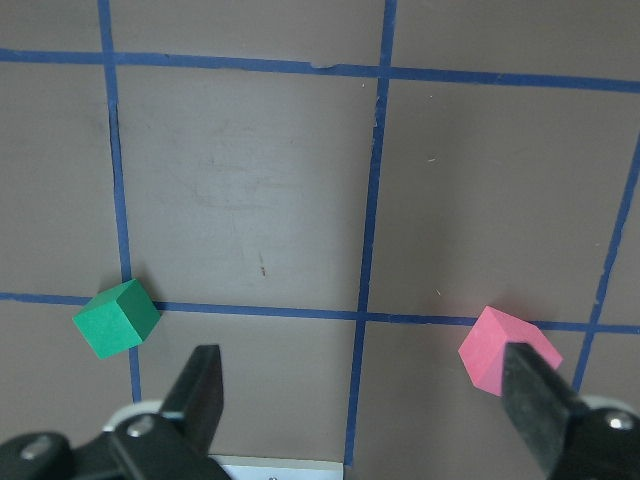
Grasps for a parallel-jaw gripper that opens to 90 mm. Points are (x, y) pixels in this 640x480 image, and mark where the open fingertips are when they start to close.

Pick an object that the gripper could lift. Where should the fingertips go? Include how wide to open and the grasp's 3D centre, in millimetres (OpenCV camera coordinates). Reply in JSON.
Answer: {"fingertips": [[106, 273], [141, 352]], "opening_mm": 89, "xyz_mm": [-199, 74, 457]}

